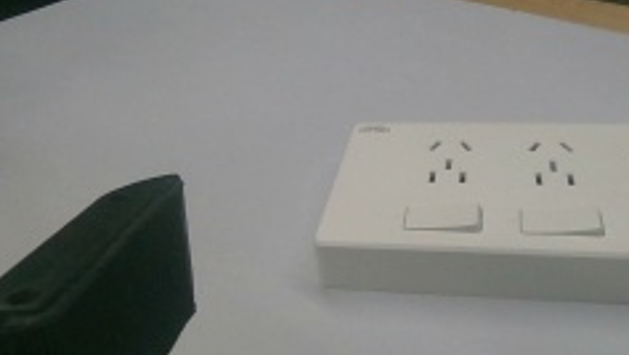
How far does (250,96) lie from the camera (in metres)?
0.375

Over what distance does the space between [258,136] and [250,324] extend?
0.136m

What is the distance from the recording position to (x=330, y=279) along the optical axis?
228 mm

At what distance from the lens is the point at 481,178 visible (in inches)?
9.21

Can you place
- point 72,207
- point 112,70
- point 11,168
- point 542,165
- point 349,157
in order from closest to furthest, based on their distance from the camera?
1. point 542,165
2. point 349,157
3. point 72,207
4. point 11,168
5. point 112,70

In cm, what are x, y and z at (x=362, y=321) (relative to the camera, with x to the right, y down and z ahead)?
(1.8, 5.4, 21.6)

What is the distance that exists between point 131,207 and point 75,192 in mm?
246

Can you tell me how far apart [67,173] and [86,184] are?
20mm

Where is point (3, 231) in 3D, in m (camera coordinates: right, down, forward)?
(-0.148, 0.026, 0.292)

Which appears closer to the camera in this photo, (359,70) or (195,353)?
(195,353)

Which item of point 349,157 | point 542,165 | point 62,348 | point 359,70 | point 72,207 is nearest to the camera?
point 62,348

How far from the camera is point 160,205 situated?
86 mm

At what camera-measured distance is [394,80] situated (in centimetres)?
36.8

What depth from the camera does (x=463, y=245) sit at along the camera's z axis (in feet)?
0.676

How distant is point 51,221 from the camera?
29.4cm

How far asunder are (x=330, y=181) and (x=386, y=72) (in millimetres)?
121

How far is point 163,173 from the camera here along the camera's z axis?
0.316 m

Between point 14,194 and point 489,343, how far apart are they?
252mm

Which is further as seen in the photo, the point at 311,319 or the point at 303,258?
the point at 303,258

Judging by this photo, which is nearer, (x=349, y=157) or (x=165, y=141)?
(x=349, y=157)

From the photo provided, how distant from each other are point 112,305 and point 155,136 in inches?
11.27

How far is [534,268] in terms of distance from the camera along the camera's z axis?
0.203m

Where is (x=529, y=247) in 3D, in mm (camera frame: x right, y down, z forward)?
(77, 25, 200)
